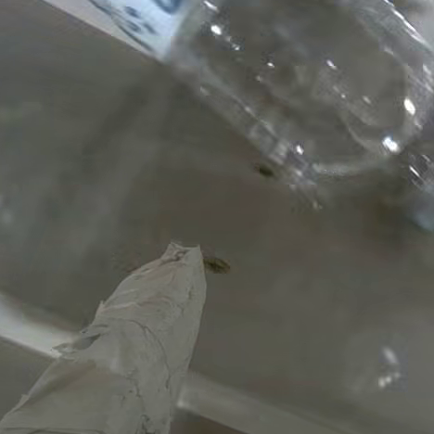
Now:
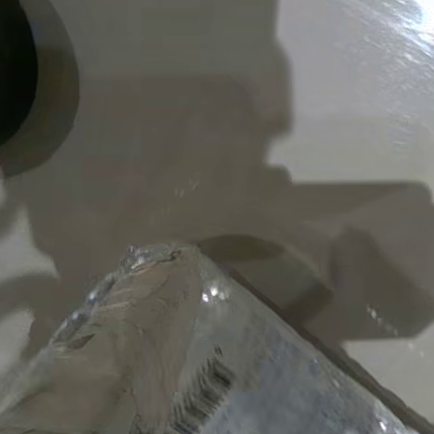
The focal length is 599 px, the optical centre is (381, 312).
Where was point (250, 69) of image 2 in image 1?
out of view
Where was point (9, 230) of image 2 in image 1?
out of view
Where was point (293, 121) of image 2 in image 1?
out of view
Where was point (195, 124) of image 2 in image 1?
out of view
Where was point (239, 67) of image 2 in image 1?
out of view
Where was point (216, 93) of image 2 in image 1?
out of view
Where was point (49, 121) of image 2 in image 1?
out of view
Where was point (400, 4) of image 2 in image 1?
out of view
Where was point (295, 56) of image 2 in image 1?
out of view
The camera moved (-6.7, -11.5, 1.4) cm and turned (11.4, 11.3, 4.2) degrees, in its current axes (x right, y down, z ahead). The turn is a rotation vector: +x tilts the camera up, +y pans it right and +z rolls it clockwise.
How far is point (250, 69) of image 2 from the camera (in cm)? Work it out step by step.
Same point in image 1: out of view, so can't triangulate
Estimated depth ≈ 16.2 cm
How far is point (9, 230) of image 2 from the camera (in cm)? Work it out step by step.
Same point in image 1: out of view, so can't triangulate
Estimated depth ≈ 17.5 cm
